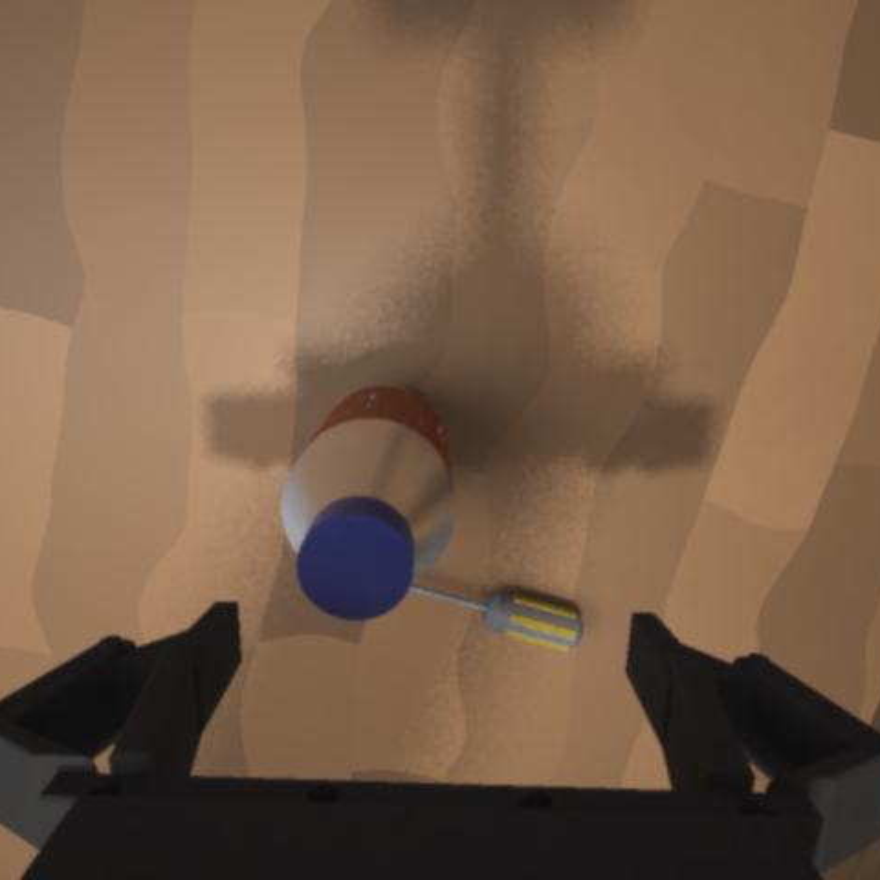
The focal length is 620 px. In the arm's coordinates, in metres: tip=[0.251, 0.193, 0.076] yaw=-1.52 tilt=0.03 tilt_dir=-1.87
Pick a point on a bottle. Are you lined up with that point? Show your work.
Bottle: pixel (371, 501)
Where the gripper would land: (432, 565)
Error right in the picture: about -0.017 m
Error up in the picture: about 0.033 m
Picture right, in the arm's axes = (cos(yaw), sin(yaw)) = (cos(-1.52), sin(-1.52)) = (0.051, -0.999)
Picture up, in the arm's axes = (-sin(yaw), cos(yaw)) = (0.999, 0.051)
Move = error right * picture right + error up * picture up = -0.017 * (0.051, -0.999) + 0.033 * (0.999, 0.051) = (0.032, 0.019) m
New position = tip + move = (0.251, 0.193) + (0.032, 0.019) = (0.283, 0.212) m
Length of the move = sqrt(0.032^2 + 0.019^2) = 0.037 m
Lined up (within 0.02 m)? 0.037 >= 0.02, so no
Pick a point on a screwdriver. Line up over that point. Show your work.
Screwdriver: pixel (521, 618)
Where the gripper would land: (432, 565)
Error right in the picture: about 0.042 m
Error up in the picture: about -0.060 m
Picture right, in the arm's axes = (cos(yaw), sin(yaw)) = (cos(-1.52), sin(-1.52)) = (0.051, -0.999)
Picture up, in the arm's axes = (-sin(yaw), cos(yaw)) = (0.999, 0.051)
Move = error right * picture right + error up * picture up = 0.042 * (0.051, -0.999) + (-0.060) * (0.999, 0.051) = (-0.058, -0.045) m
New position = tip + move = (0.251, 0.193) + (-0.058, -0.045) = (0.193, 0.148) m
Length of the move = sqrt((-0.058)^2 + (-0.045)^2) = 0.073 m
Lined up to begin with (within 0.02 m)? 0.073 >= 0.02, so no
